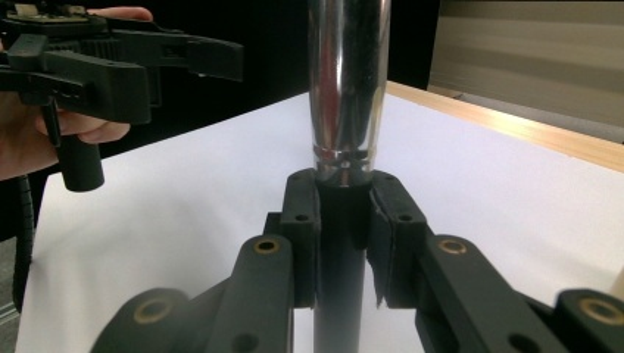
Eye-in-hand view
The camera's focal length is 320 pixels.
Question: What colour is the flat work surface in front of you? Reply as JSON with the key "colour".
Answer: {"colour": "white"}

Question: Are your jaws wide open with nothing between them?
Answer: No, something is between them.

Question: Give the depth of point x=327, y=27 relative to the camera. No need to be exact.
Answer: ~7 cm.

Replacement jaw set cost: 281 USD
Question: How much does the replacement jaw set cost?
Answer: The replacement jaw set costs 281 USD.

Question: depth of the ferrule at x=346, y=81
No need to be exact.
Answer: ~8 cm.

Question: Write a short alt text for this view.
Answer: Gripper jaws around an upright rod

